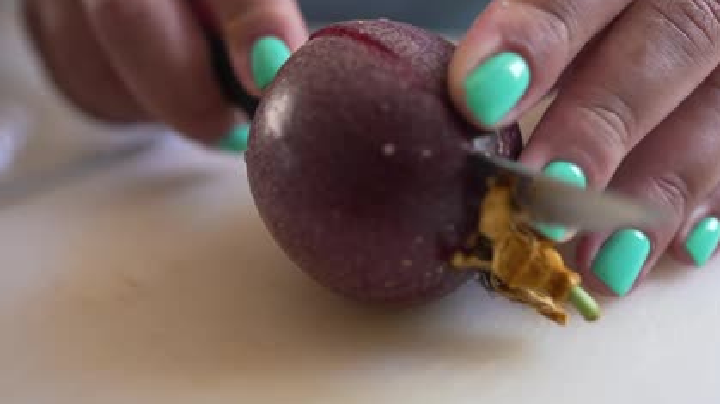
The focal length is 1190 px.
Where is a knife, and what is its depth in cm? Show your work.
Position in the image: (524, 179)
Endpoints: (215, 69), (652, 224)
Span in the image = sqrt((652 - 215)**2 + (224 - 69)**2) = 464 px
Actual span ~ 9.0 cm
Distance = focal length * actual span / span in the image = 1190 * 9.0 / 464 = 23.1 cm
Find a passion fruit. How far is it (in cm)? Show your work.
Position in the image: (370, 164)
Endpoints: (346, 23), (394, 305)
Span in the image = sqrt((394 - 346)**2 + (305 - 23)**2) = 286 px
Actual span ~ 5.7 cm
Distance = focal length * actual span / span in the image = 1190 * 5.7 / 286 = 23.7 cm
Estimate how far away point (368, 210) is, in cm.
23.6
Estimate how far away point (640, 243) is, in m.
0.261
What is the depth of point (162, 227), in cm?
31.2
